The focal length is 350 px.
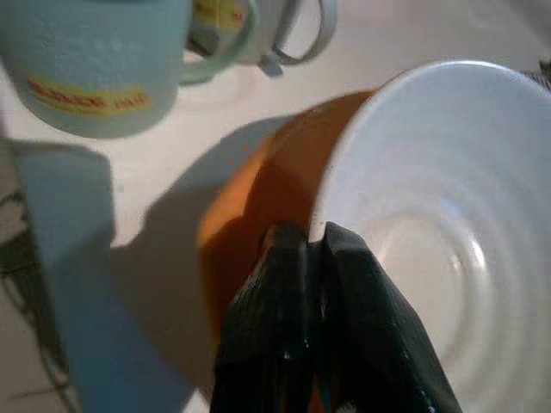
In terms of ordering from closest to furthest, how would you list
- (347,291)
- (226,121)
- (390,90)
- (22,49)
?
(347,291), (390,90), (22,49), (226,121)

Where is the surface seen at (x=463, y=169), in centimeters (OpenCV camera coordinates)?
(8.7, -1.7, 16.2)

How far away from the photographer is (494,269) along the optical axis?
16.9 cm

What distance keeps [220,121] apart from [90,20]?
94mm

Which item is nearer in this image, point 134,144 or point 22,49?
point 22,49

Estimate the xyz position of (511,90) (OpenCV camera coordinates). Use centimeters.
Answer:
(9.3, -4.6, 13.8)

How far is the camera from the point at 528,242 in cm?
16.5

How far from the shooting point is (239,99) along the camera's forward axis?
0.714 feet

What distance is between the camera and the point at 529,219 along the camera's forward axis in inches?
6.47

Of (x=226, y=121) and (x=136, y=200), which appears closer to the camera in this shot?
(x=136, y=200)

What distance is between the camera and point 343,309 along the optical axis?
6.4 cm

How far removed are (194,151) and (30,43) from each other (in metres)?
0.083

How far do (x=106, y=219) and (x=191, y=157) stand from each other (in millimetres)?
54

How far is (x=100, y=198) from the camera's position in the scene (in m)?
0.165

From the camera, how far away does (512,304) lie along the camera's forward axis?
16.4 centimetres

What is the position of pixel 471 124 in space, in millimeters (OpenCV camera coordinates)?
(83, -35, 149)

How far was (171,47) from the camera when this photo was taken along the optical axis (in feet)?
0.471

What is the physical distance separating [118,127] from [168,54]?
0.049m

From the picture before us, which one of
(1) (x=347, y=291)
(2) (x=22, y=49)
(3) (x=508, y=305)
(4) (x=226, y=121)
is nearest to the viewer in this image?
(1) (x=347, y=291)

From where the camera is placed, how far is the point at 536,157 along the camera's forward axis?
0.508 ft

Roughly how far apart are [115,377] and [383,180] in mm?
135
